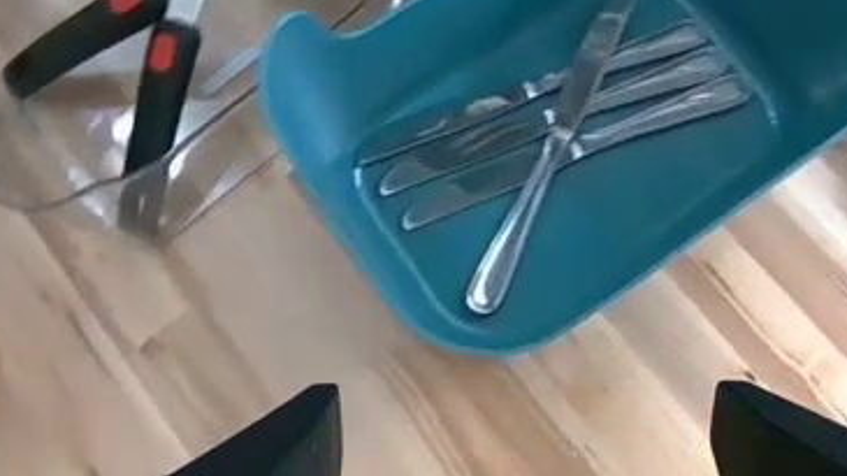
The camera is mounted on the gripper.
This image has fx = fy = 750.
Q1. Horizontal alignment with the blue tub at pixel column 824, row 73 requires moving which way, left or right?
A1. Pretty sure it's right.

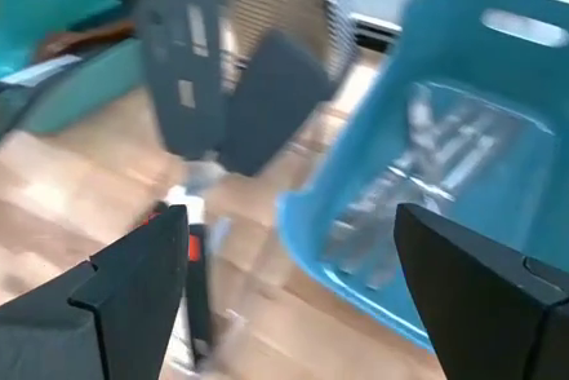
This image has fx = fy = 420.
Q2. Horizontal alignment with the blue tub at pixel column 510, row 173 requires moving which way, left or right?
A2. Pretty sure it's right.

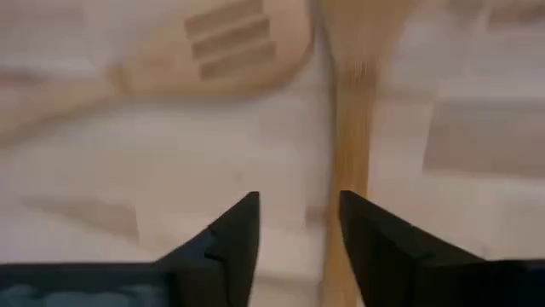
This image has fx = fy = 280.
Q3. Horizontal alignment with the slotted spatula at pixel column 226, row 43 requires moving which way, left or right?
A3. Pretty sure it's left.

